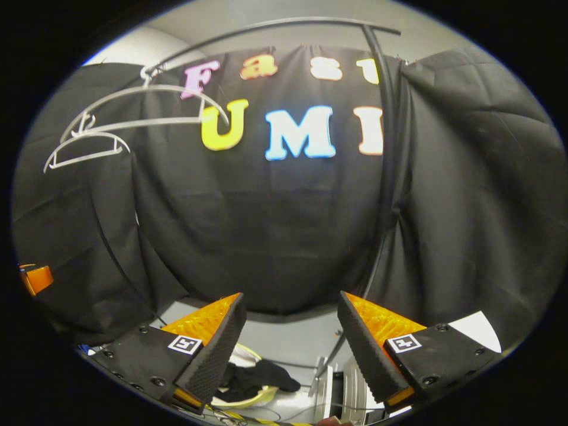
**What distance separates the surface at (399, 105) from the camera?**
The distance between the lens and the surface at (399, 105) is 70.2cm.

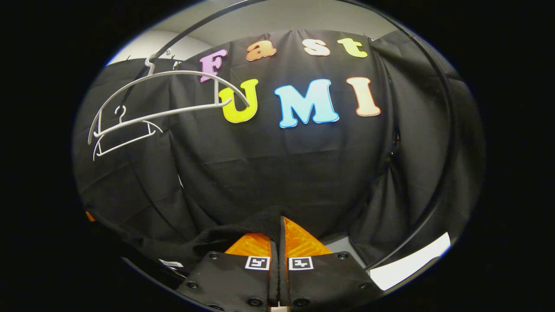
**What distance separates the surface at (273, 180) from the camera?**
The distance between the lens and the surface at (273, 180) is 85.4cm.

